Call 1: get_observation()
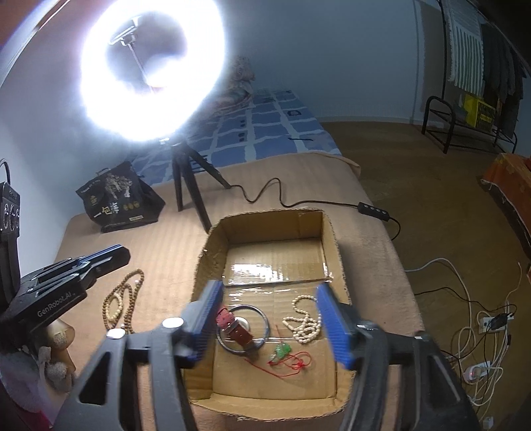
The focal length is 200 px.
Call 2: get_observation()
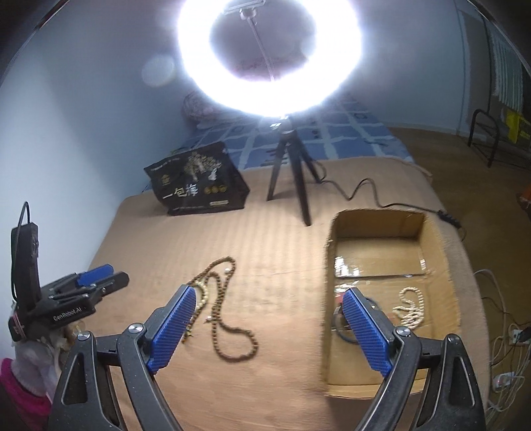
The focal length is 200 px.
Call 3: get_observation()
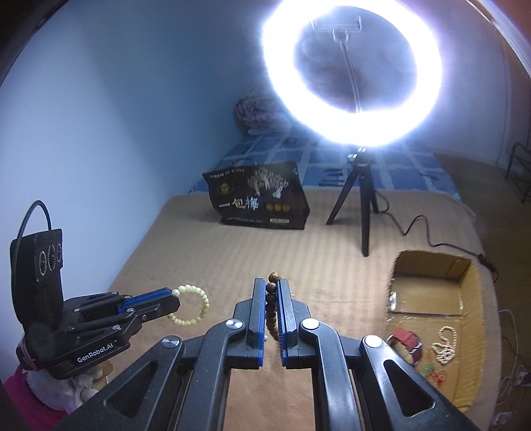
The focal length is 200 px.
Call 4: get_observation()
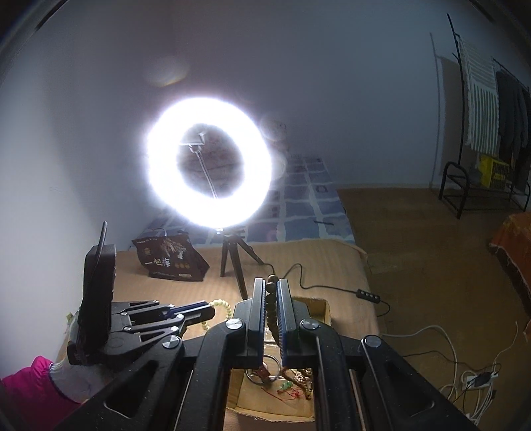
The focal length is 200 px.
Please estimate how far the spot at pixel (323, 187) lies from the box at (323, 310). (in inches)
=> 29.4
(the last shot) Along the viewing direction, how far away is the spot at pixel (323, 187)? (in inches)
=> 40.3
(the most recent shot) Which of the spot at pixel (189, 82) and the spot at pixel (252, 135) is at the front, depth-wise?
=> spot at pixel (252, 135)
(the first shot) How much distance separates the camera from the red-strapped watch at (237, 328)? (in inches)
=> 8.0
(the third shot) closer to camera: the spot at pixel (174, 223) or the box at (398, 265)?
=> box at (398, 265)
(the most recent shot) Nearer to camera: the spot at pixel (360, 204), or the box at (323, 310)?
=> box at (323, 310)
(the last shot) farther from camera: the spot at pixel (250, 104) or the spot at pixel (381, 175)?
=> spot at pixel (381, 175)
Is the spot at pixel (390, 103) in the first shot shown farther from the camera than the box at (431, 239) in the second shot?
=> yep
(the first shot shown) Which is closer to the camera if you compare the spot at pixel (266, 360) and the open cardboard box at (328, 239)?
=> spot at pixel (266, 360)
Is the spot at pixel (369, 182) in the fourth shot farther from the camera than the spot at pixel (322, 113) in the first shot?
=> yep
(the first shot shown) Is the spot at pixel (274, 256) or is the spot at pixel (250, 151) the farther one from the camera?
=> spot at pixel (250, 151)
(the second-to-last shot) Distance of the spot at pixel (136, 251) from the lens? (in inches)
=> 22.1
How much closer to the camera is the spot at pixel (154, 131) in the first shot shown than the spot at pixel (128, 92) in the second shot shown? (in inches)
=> 11.6
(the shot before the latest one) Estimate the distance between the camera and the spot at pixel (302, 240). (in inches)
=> 17.3
